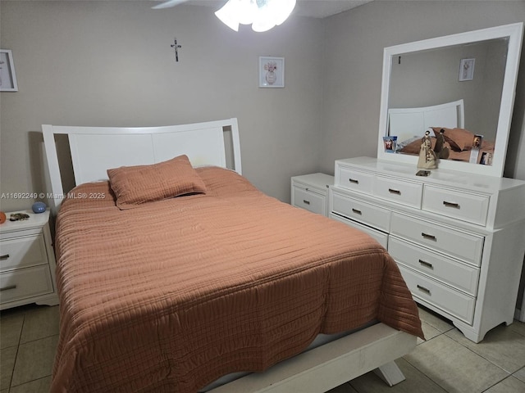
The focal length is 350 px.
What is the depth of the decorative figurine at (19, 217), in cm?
246.9
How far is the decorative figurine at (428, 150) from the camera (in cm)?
250.8
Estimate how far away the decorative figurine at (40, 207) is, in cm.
257.0
